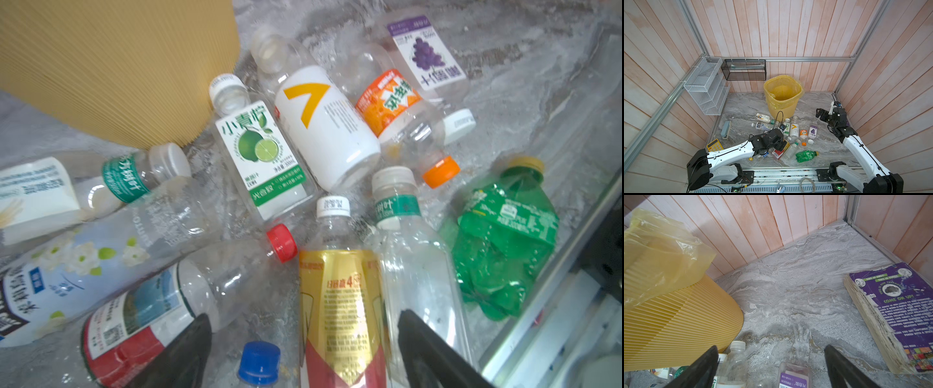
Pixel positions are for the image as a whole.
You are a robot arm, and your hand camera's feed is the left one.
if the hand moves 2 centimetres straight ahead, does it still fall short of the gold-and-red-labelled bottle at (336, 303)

Yep

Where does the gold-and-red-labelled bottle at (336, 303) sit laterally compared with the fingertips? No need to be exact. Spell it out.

Right: two centimetres

